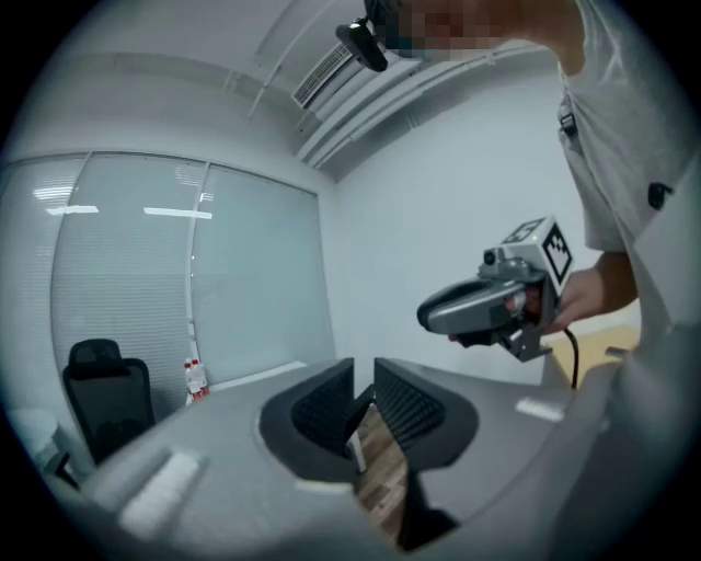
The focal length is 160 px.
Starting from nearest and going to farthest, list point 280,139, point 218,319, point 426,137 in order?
point 218,319 < point 426,137 < point 280,139

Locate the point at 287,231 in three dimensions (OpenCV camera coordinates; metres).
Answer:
(-0.619, -0.464, 1.444)

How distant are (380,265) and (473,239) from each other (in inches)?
31.98

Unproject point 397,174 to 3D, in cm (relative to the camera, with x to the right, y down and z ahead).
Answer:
(41.2, -101.8, 138.7)

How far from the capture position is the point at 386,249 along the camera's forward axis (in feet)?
4.89

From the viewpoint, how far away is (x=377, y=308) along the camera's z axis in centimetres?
155.4

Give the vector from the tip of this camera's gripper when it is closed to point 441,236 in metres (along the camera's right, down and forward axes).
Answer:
(0.668, -0.401, 1.046)

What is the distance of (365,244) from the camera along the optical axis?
1649mm

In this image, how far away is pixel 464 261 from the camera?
1053 millimetres

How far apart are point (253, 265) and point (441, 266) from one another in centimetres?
146.3

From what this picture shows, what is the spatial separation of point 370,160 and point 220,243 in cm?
168.2

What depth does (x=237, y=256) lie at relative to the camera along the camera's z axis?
1.10 meters

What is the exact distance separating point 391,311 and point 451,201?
1.05 m

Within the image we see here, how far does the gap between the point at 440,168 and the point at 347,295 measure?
1.51m

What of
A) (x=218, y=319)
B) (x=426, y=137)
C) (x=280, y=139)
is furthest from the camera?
(x=280, y=139)

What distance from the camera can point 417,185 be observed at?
1.26 metres

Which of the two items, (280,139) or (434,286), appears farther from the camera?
(280,139)

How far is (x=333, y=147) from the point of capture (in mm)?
1482

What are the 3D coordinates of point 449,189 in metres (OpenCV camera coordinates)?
(0.749, -0.724, 1.087)

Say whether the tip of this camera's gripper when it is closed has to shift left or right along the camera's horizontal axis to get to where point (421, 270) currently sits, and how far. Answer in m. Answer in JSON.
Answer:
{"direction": "right", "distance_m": 0.535}

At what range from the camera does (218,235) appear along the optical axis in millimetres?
1010

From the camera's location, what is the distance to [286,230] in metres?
1.44

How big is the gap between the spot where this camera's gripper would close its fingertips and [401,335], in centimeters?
140.9

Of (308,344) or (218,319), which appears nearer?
(218,319)

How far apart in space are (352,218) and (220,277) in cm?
138.5

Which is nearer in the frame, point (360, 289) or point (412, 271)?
point (412, 271)

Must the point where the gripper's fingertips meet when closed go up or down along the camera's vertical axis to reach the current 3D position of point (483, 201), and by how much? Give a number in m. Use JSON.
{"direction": "up", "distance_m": 0.628}
